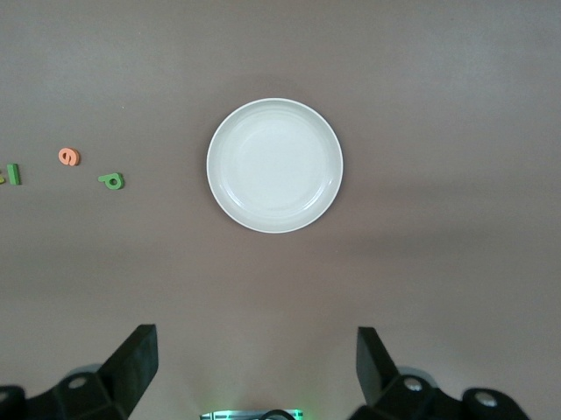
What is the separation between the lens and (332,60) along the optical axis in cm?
47.7

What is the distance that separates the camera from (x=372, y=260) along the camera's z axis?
1.851 ft

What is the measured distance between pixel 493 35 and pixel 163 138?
496mm

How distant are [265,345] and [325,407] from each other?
0.185 m

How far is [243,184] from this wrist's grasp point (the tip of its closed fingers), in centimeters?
37.2

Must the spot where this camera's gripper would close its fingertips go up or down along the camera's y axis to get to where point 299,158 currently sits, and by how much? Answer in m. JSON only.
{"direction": "up", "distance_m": 0.139}

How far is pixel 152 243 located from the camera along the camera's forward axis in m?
0.547

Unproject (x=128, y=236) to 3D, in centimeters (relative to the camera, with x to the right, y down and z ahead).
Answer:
(-24.8, 4.1, 54.3)

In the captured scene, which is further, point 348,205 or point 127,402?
point 348,205

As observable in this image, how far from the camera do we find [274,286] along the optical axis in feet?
1.881

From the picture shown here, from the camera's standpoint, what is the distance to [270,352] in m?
0.611

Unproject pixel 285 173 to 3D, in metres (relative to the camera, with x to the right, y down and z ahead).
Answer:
(0.004, -0.057, 0.518)

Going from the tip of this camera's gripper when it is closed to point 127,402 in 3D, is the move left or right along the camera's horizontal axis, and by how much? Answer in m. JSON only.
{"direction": "left", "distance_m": 0.045}

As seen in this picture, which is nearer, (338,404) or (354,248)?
(354,248)

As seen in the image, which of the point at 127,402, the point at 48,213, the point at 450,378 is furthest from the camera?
the point at 450,378

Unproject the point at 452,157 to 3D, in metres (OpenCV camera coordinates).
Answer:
(0.262, -0.083, 0.520)

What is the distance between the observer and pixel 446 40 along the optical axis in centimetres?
47.3

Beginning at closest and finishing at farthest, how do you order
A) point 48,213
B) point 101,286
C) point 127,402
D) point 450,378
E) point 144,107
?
point 127,402 < point 144,107 < point 48,213 < point 101,286 < point 450,378

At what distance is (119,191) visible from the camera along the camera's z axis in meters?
0.522

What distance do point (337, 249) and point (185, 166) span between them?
274 millimetres

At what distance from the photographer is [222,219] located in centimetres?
53.8

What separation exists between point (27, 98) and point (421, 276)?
0.665 metres

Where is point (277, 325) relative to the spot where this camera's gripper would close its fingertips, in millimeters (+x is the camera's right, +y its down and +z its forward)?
(1, 140, 432)

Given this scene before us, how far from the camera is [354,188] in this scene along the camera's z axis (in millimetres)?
529

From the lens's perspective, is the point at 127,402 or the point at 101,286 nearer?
the point at 127,402

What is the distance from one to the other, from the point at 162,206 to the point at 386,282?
1.275 ft

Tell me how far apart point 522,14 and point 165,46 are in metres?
0.498
